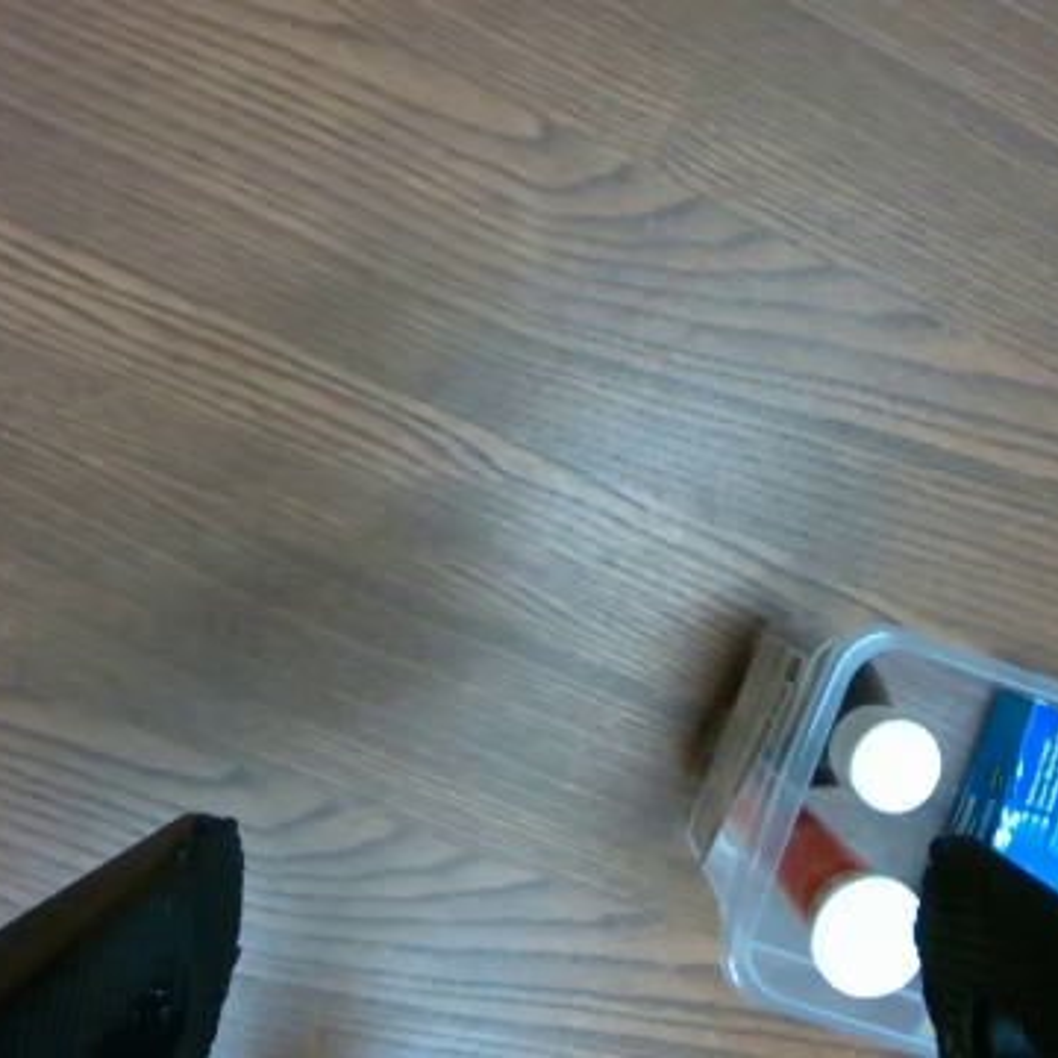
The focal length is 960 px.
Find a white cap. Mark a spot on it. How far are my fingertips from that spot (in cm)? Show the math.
Where the fingertips would meet: at (567, 869), depth ≈ 9.5 cm
White cap: at (862, 950), depth ≈ 27.0 cm
Ahead = object depth - fingertip depth = 27.0 - 9.5 = 17.5 cm
Right of the fingertips ≈ 8.2 cm
Down from the fingertips ≈ 8.5 cm
Straight-line distance = √(ahead² + right² + down²) = √(17.5² + 8.2² + 8.5²) = 21.1 cm
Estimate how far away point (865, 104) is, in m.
0.40
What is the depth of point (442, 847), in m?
0.39
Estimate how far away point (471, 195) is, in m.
0.38
